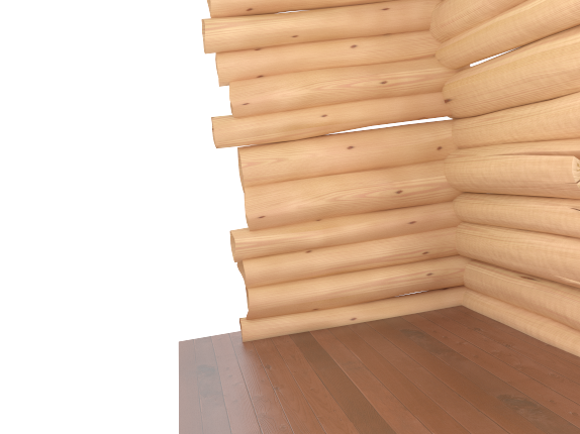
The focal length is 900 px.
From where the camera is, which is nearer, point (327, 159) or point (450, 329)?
point (450, 329)

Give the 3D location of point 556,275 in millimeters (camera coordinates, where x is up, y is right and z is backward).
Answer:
(-457, 2086, -6941)

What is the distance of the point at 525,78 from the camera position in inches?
279

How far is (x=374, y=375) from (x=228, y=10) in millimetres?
4046

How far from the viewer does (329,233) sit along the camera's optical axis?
923 cm

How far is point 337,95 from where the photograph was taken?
917 cm

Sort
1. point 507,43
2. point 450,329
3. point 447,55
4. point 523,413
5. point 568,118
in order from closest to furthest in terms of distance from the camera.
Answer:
point 523,413 → point 568,118 → point 507,43 → point 450,329 → point 447,55

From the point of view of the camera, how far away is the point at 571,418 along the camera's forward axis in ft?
17.5

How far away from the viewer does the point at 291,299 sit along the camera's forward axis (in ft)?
30.2

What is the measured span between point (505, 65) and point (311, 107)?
238cm

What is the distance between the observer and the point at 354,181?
9.22 metres

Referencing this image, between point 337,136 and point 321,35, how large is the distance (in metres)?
1.06

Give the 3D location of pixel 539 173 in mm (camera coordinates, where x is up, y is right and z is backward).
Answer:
(338, 1929, -6830)

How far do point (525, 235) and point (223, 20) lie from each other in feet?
12.1

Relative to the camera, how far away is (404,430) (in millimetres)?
5595

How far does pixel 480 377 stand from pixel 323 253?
10.0ft

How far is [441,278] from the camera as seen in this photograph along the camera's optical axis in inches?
370

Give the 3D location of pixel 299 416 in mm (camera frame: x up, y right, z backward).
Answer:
(-1372, 70, -6265)

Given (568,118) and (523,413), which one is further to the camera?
(568,118)

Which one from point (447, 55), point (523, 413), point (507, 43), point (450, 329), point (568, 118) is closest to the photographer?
point (523, 413)

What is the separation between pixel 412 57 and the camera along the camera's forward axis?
931cm

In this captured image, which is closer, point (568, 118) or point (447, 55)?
point (568, 118)

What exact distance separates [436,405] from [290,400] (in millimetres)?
1201
